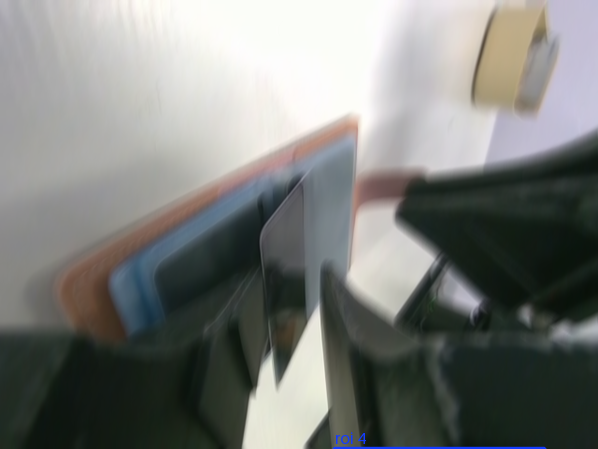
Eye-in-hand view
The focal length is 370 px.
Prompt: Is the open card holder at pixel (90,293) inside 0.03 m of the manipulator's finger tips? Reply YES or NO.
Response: NO

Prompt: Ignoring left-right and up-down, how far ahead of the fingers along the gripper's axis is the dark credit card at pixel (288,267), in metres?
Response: About 0.006 m along the axis.

